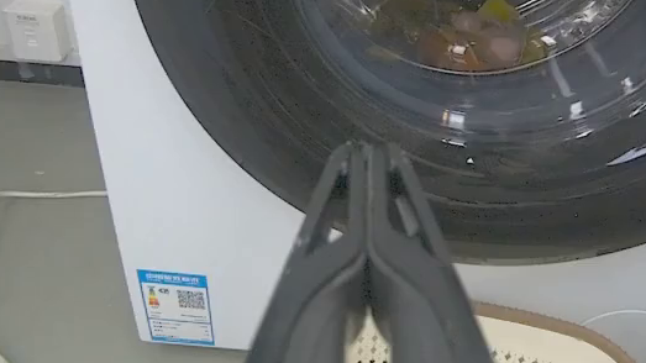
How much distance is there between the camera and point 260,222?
55.4cm

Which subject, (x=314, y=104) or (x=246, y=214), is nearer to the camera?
(x=314, y=104)

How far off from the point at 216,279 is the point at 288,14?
0.953ft

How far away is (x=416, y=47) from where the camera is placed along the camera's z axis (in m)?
0.466

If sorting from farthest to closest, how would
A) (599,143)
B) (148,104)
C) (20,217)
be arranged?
1. (20,217)
2. (148,104)
3. (599,143)

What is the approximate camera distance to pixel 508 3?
0.438m

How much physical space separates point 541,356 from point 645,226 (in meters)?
0.190

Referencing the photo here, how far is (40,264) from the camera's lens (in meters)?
0.811

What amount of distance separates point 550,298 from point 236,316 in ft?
1.020

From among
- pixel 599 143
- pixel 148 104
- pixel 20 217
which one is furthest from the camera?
pixel 20 217

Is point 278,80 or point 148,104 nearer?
point 278,80

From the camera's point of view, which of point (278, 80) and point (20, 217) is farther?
point (20, 217)

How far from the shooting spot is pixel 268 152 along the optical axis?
0.456m

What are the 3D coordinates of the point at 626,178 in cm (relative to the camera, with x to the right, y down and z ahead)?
(22.0, -0.1, 42.6)

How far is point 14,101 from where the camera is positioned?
3.665 ft

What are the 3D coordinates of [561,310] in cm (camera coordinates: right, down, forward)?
(22.8, 12.5, 58.0)

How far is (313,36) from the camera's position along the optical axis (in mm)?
445

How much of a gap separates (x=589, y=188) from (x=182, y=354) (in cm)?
47.8

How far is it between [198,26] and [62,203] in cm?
58.8

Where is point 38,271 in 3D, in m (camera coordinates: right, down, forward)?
(-0.357, 0.111, 0.804)

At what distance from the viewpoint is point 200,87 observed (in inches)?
17.01

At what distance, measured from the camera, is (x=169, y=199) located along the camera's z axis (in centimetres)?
54.9

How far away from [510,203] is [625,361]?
7.59 inches
